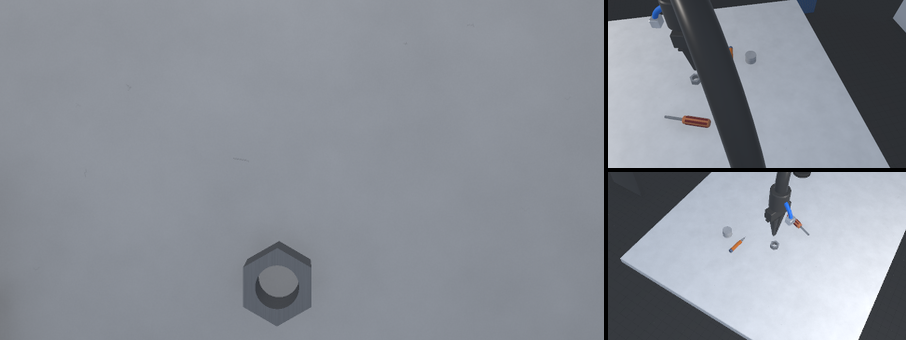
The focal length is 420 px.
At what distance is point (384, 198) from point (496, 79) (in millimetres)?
82

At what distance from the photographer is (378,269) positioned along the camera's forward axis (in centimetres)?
21.2

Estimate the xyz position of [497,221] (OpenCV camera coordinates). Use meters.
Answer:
(0.100, 0.026, 0.212)

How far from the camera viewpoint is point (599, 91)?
0.211 metres

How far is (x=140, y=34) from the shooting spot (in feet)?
0.685

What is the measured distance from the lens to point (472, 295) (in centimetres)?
21.3

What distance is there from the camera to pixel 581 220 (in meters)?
0.212

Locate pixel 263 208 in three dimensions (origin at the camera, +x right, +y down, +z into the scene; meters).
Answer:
(-0.019, 0.020, 0.211)

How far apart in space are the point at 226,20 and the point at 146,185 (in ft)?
0.303

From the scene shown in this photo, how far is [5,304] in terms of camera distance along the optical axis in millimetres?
212

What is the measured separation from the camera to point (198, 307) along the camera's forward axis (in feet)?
0.697

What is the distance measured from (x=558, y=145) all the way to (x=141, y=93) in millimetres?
212

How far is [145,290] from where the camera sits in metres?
0.212

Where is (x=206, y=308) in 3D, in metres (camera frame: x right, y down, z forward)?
(-0.048, 0.070, 0.212)

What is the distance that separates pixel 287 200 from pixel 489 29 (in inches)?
5.22

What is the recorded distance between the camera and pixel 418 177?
0.693 ft

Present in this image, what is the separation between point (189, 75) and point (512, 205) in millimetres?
176

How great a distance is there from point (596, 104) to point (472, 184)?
0.243ft
